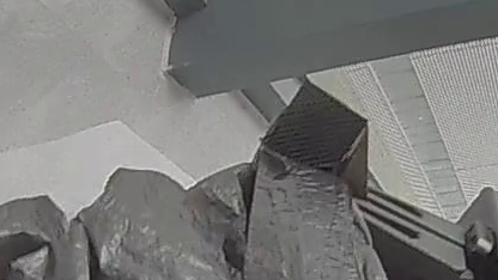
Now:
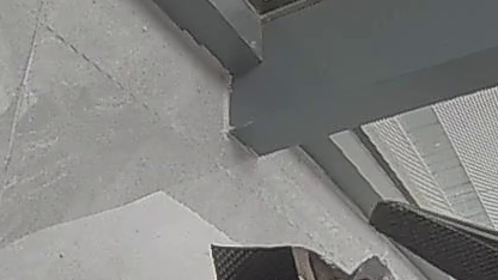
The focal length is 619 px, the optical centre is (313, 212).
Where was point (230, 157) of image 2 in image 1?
[165, 95]
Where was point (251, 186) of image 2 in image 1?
[184, 124]
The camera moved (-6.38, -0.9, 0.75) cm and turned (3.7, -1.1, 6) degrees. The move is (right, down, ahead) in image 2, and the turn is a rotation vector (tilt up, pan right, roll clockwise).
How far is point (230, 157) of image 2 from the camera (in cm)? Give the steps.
Match in image 1: (165, 95)
Lens distortion: small
Without the rotation = (165, 95) rotated by (-3.7, 1.1, -6) degrees = (170, 152)
Shift in x = 170 − 230 = -60 px
Pixels from centre = 170 − 313 = -143 px
Depth = (focal length × move right − pixels from centre × move ahead) ÷ shift = (619 × (-6.38) − (-143) × 0.75) ÷ (-60) = (-3949.22 − (-107.25)) ÷ (-60) = -3841.97 ÷ (-60) = 64.0 cm
